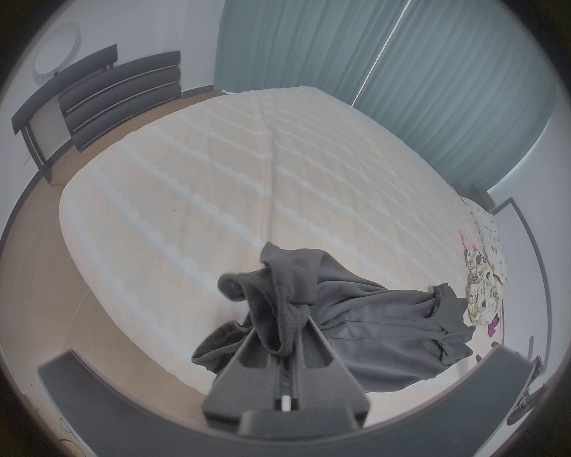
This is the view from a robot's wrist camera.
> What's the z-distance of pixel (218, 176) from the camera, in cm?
Estimated at 22.3 cm.
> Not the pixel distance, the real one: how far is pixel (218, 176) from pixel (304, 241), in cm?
I'd say 16.5 cm.
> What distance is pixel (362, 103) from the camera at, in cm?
Estimated at 103.2 cm.
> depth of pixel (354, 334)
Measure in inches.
I'd estimate 6.5 in.
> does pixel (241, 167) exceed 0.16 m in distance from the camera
Yes.
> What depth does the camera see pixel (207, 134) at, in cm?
It's 26.9 cm away.
